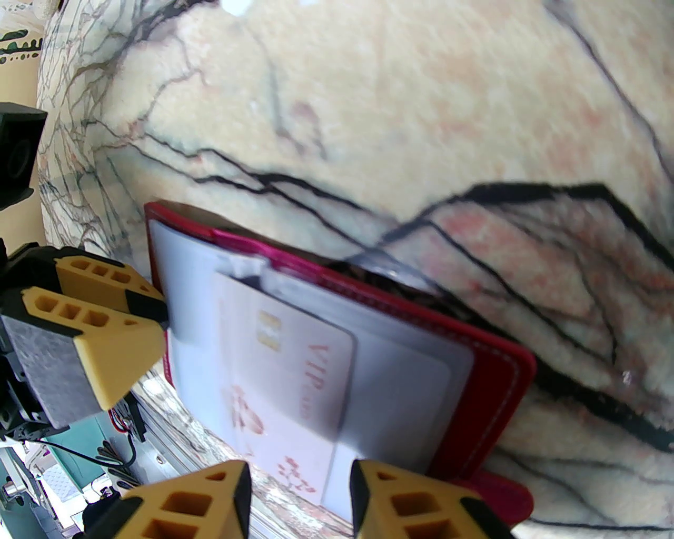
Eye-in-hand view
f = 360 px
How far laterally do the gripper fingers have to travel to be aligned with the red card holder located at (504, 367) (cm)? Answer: 4.0 cm right or so.
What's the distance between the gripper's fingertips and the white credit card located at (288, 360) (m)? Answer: roughly 0.027 m
